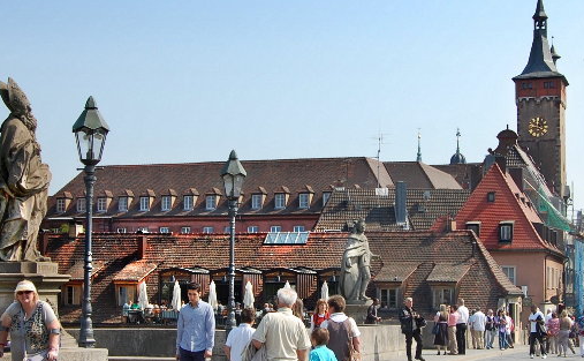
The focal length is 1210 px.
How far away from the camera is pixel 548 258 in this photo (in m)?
79.3

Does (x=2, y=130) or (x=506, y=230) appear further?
(x=506, y=230)

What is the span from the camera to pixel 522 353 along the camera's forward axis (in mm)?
41766

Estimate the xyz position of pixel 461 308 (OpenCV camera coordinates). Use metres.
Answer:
(5.58, 4.22, 39.64)

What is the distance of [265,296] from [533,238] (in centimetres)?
2234

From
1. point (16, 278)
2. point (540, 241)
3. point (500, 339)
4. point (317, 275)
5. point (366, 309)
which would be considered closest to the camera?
point (16, 278)

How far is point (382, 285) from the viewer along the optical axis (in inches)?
2534

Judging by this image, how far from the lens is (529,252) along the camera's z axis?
7679cm

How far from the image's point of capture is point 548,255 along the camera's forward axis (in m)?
78.6

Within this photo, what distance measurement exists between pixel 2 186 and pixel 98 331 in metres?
10.4

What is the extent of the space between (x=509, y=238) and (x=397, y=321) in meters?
24.4

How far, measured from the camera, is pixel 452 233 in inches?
2566

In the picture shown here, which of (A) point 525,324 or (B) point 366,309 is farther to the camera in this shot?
(A) point 525,324

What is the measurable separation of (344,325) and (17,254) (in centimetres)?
417

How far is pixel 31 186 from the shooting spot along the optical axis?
48.8ft

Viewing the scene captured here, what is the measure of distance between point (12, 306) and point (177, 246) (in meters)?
53.2

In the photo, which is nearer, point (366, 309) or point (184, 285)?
point (366, 309)

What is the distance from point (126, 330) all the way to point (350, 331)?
11.2 m

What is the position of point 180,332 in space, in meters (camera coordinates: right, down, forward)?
(-1.43, 1.95, 15.49)

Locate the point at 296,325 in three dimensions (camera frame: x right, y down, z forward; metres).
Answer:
(0.05, 1.53, 12.69)

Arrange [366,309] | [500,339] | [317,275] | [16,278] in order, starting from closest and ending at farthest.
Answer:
[16,278] → [366,309] → [500,339] → [317,275]

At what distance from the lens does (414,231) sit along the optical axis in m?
67.4

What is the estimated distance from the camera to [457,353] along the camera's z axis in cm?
3917
